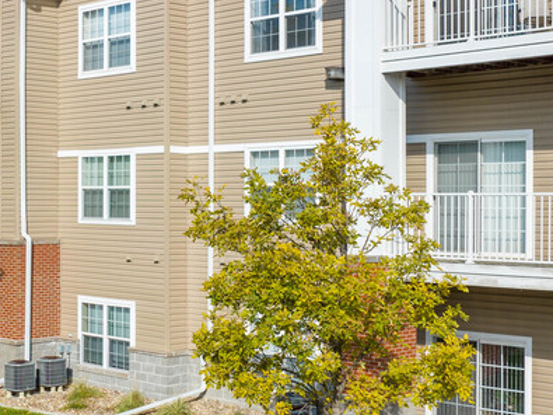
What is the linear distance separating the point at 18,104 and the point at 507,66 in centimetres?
1148

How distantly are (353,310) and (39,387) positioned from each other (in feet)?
40.6

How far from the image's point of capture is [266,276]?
11.6m

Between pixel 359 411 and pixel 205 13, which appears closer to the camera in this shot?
pixel 359 411

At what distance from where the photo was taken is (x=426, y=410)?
1734 centimetres

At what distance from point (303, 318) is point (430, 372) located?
5.13 ft

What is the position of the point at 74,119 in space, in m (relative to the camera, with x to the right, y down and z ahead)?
(-4.91, -2.13, 22.51)

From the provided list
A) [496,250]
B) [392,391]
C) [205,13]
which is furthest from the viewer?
[205,13]

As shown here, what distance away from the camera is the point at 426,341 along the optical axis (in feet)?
57.4

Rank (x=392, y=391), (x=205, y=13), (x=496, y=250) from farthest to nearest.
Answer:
1. (x=205, y=13)
2. (x=496, y=250)
3. (x=392, y=391)

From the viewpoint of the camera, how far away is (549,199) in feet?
52.9

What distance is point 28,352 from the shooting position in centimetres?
2212

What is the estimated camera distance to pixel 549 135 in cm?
1618

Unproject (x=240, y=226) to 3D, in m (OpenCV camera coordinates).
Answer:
(-0.48, 0.23, 11.96)

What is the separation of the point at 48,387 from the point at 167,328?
3.49 meters

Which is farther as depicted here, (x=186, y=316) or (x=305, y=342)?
(x=186, y=316)

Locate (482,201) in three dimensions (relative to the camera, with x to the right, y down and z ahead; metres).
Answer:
(3.41, -0.13, 16.67)

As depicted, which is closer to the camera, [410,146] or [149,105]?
[410,146]

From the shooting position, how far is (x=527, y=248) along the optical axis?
1578 centimetres

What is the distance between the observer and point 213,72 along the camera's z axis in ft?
67.3

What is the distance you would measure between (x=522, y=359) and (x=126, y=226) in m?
9.10

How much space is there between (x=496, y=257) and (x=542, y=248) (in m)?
0.77

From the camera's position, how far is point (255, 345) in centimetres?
1133
